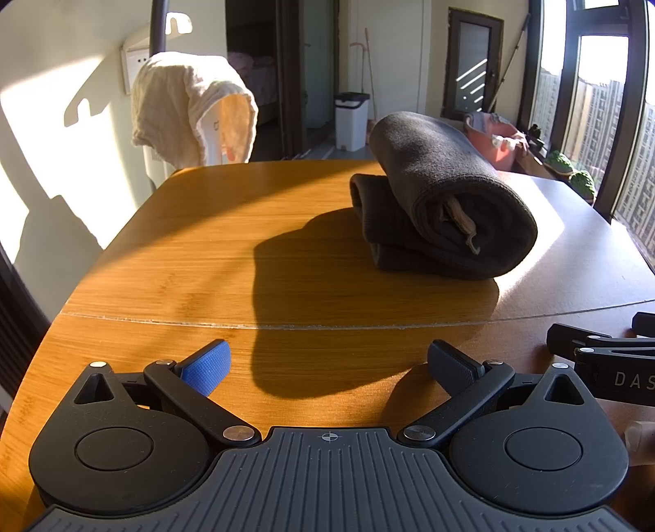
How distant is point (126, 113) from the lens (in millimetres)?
465

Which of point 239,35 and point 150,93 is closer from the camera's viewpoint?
point 150,93

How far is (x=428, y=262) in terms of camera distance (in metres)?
0.198

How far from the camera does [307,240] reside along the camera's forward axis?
238 millimetres

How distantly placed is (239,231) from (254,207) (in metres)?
0.042

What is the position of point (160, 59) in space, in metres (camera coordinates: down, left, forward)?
(-0.310, 0.248, 0.320)

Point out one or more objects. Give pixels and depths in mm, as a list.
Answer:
- dark grey garment (442, 196): 168 mm
- cream cloth (188, 107): 338 mm
- wooden table (196, 254): 225 mm

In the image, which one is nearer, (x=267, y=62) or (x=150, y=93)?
(x=150, y=93)

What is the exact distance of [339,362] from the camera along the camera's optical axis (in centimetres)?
15.3

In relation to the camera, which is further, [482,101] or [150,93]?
[482,101]

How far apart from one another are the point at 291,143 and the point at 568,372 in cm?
177.3

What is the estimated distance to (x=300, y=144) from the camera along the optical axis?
5.453ft

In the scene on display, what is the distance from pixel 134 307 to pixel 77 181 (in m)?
0.431

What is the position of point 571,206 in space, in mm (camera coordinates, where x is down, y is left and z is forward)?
(-85, -324, 308)

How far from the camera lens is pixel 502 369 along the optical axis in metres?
0.085

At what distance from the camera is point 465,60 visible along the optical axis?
70.07 inches

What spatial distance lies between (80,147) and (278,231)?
469 mm

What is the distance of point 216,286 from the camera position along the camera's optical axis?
197 mm
